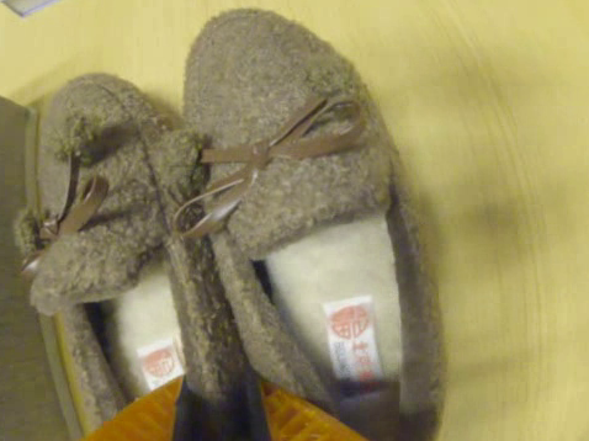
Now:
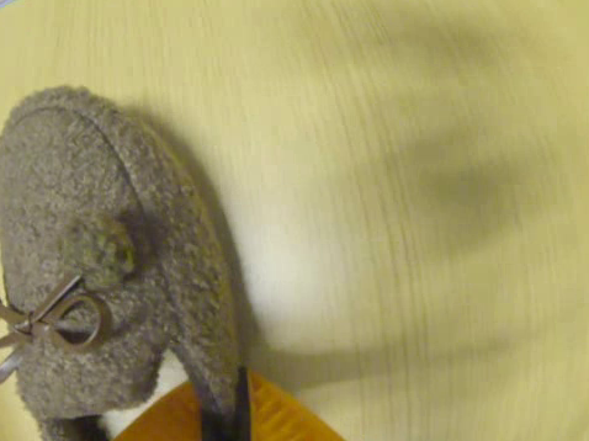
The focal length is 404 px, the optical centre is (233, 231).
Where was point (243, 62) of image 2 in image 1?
[376, 19]
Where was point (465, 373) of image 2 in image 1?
[570, 269]
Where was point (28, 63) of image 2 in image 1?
[176, 13]
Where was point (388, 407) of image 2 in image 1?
[515, 300]
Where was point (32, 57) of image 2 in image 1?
[179, 8]
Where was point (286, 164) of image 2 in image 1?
[421, 92]
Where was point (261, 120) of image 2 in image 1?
[398, 60]
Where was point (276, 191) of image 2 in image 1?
[416, 111]
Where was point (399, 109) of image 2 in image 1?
[496, 59]
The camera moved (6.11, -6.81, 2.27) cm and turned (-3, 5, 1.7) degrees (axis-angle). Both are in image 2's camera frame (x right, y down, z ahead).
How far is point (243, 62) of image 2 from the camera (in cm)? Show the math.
Match in image 1: (376, 19)
Lens distortion: too large to triangulate
Depth by eye: about 18.2 cm
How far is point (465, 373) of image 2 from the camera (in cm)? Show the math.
Match in image 1: (570, 269)
Lens distortion: too large to triangulate
Depth by eye: about 15.9 cm
